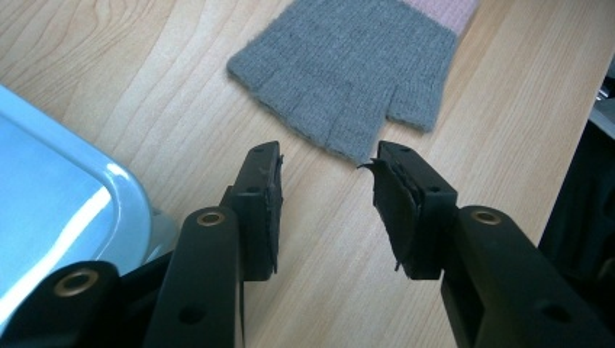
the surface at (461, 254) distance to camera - 7.0 cm
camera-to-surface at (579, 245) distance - 19.5 cm
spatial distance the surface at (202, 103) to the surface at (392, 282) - 13.6 cm
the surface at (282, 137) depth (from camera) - 16.9 cm
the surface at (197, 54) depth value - 17.3 cm
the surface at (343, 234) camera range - 16.1 cm
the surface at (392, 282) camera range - 15.9 cm
